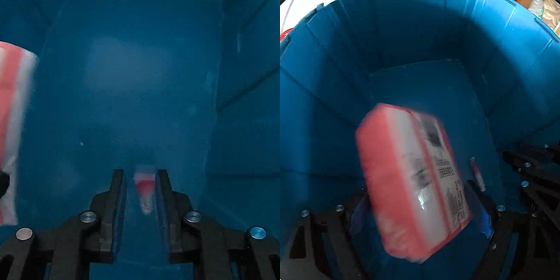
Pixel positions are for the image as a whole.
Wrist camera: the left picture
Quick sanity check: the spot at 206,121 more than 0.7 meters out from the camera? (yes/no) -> No
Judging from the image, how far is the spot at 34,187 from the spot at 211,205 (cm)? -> 24.9 centimeters
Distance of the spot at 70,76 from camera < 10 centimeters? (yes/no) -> No
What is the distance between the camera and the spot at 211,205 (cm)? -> 24.2 centimeters
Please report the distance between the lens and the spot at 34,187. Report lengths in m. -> 0.287 meters
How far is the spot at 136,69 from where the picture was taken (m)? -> 0.296 meters
